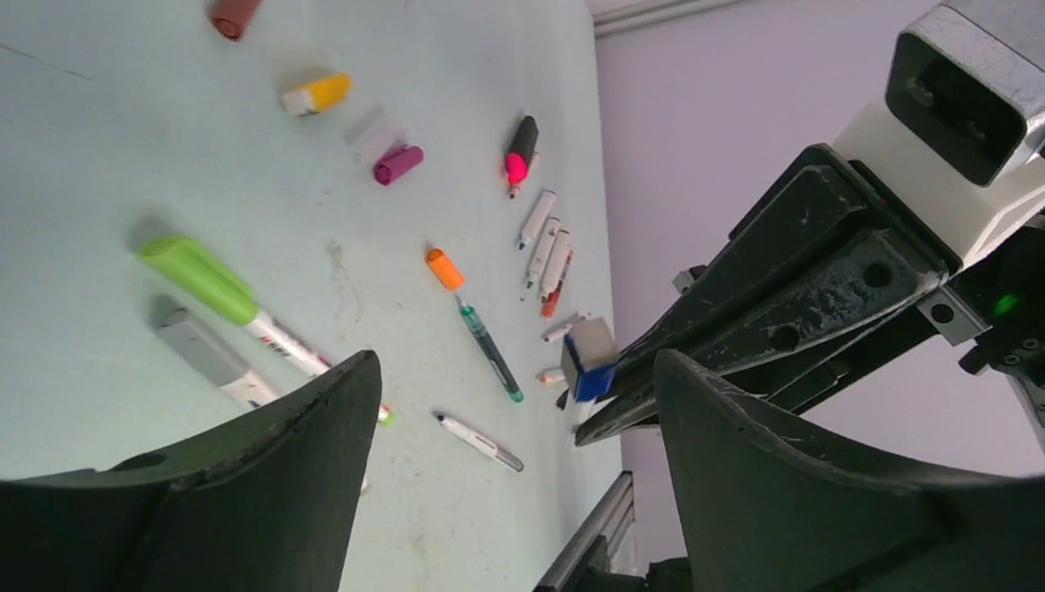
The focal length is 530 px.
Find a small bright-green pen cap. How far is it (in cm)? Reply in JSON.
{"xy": [175, 255], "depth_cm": 17.0}
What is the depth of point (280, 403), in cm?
10.2
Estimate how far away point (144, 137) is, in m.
0.173
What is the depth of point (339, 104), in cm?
26.4
